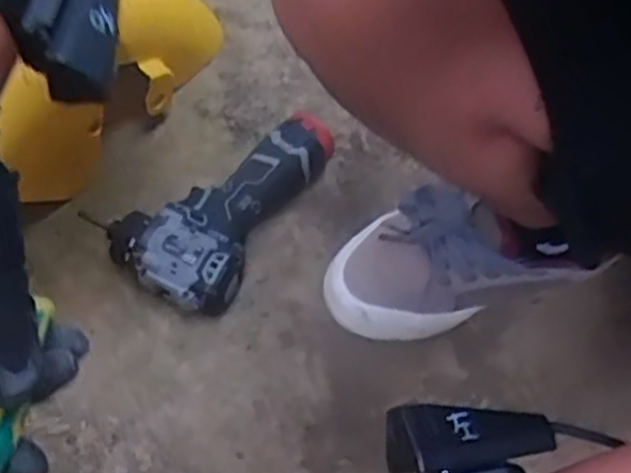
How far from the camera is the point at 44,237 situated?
64.0cm

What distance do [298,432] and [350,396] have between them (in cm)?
5.2

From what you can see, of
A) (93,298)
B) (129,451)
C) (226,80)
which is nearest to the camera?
(129,451)

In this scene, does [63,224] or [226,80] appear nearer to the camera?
[63,224]

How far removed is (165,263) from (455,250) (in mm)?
224

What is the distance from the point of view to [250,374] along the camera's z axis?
60.4cm

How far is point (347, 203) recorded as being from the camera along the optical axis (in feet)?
2.224

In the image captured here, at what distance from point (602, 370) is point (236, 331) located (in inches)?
11.84

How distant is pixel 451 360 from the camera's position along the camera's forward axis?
62.8cm

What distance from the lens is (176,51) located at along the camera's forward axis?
674mm

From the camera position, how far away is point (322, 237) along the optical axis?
665 mm

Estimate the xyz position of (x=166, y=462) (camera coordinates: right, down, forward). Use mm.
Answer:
(-112, 170, 566)

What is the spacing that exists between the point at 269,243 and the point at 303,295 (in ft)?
0.183

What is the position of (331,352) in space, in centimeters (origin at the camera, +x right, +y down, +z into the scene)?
(1.3, 9.5, 62.2)

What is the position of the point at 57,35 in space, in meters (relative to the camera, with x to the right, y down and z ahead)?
(-0.116, -0.091, 0.339)

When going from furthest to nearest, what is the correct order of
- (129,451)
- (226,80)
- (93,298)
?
(226,80) > (93,298) > (129,451)

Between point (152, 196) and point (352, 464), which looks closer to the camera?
point (352, 464)

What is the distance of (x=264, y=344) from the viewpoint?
0.617 m

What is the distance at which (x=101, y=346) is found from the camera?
1.993 feet

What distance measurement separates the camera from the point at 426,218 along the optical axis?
1.963 ft

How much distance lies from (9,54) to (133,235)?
0.270 m

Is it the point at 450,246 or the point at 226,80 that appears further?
the point at 226,80

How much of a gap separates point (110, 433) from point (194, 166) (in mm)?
242
